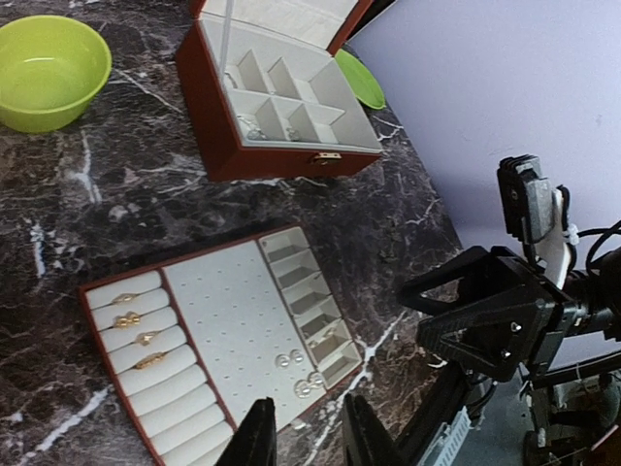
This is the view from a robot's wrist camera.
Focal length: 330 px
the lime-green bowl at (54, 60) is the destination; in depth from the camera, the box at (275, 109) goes closer
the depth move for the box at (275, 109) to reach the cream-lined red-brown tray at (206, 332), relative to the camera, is closer
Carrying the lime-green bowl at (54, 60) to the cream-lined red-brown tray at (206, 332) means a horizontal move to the right in the frame.
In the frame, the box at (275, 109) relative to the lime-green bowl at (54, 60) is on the right.
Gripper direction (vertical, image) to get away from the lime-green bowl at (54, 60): down.
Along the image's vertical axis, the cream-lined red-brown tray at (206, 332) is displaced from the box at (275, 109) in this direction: down.
